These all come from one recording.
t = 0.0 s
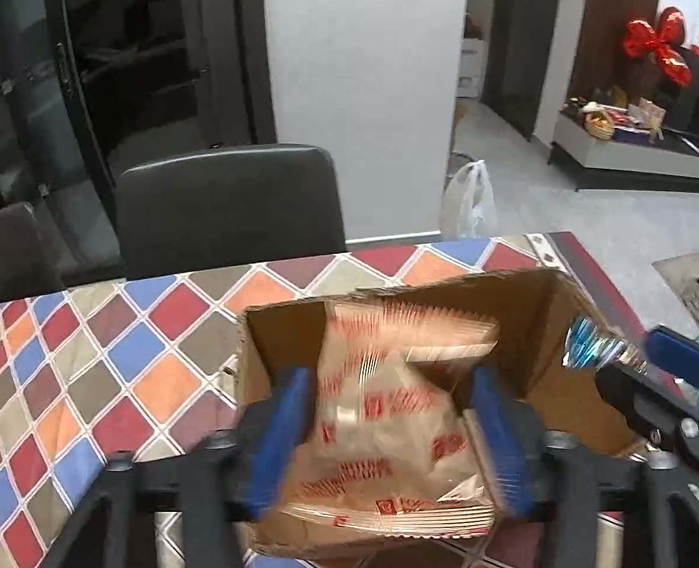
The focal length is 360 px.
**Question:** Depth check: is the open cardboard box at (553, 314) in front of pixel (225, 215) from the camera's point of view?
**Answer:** Yep.

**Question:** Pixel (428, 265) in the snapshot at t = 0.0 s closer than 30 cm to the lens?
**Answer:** Nope.

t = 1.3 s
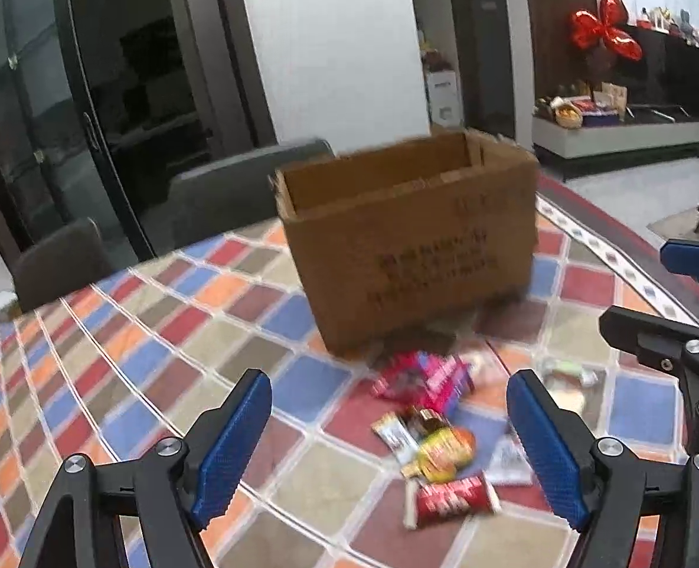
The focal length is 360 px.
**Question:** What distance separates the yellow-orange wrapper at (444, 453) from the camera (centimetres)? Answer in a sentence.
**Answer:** The camera is separated from the yellow-orange wrapper at (444, 453) by 23.7 cm.

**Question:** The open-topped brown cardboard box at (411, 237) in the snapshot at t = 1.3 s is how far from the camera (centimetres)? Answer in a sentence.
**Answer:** The camera sees the open-topped brown cardboard box at (411, 237) in the snapshot at t = 1.3 s at a depth of 29.5 cm.

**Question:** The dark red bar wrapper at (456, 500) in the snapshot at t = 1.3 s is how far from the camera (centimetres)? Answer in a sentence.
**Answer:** The dark red bar wrapper at (456, 500) in the snapshot at t = 1.3 s lies at roughly 20.5 cm from the camera.

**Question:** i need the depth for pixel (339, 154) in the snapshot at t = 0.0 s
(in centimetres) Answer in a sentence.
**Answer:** In camera coordinates, pixel (339, 154) in the snapshot at t = 0.0 s has a depth of 118.6 cm.

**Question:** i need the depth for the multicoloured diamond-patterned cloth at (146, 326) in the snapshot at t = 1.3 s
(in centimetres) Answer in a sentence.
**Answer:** The z-distance from the camera to the multicoloured diamond-patterned cloth at (146, 326) in the snapshot at t = 1.3 s is 47.5 cm.

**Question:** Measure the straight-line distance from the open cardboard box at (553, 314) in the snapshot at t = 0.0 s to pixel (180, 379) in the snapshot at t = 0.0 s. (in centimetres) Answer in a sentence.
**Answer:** Measured in 3D, the distance from the open cardboard box at (553, 314) in the snapshot at t = 0.0 s to pixel (180, 379) in the snapshot at t = 0.0 s is 36.5 cm.

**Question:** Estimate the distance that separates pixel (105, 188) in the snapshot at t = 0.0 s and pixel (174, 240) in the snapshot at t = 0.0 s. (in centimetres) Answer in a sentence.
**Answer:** Measured in 3D, the distance from pixel (105, 188) in the snapshot at t = 0.0 s to pixel (174, 240) in the snapshot at t = 0.0 s is 104.2 cm.

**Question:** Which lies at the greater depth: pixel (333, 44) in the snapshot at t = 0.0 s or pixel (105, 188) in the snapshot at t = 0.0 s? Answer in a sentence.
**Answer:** Of pixel (333, 44) in the snapshot at t = 0.0 s and pixel (105, 188) in the snapshot at t = 0.0 s, the more remote from the camera is pixel (105, 188) in the snapshot at t = 0.0 s.

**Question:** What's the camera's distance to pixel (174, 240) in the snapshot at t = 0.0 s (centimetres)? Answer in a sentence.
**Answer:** The scene depth at pixel (174, 240) in the snapshot at t = 0.0 s is 51.6 cm.

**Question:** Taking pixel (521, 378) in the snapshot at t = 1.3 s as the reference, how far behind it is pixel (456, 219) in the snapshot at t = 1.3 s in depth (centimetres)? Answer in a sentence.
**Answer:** Taking pixel (521, 378) in the snapshot at t = 1.3 s as the reference, pixel (456, 219) in the snapshot at t = 1.3 s is farther away by 19.5 cm.

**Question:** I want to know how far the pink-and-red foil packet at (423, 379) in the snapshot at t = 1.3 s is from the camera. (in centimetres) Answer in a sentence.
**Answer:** The pink-and-red foil packet at (423, 379) in the snapshot at t = 1.3 s sits 28.4 cm from the camera.

